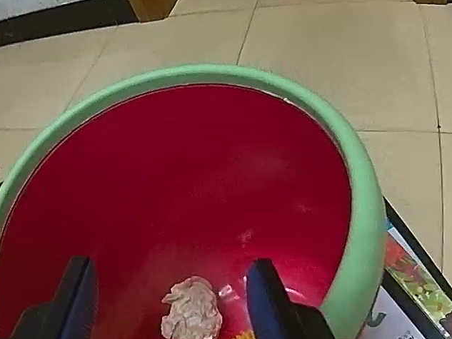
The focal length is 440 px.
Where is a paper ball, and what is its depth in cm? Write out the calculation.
Pixel: (192, 312)
Opposite edges: (167, 311), (222, 315)
Size in the image = √((222 − 167)² + (315 − 311)²) = 55 px
Physical size ≈ 5.4 cm
Depth = focal length × physical size / size in the image = 440 × 5.4 / 55 = 43.2 cm
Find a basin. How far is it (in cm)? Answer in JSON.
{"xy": [362, 198], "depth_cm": 17.2}
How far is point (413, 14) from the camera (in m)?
1.01
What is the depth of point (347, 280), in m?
0.15
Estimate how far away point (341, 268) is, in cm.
15.4
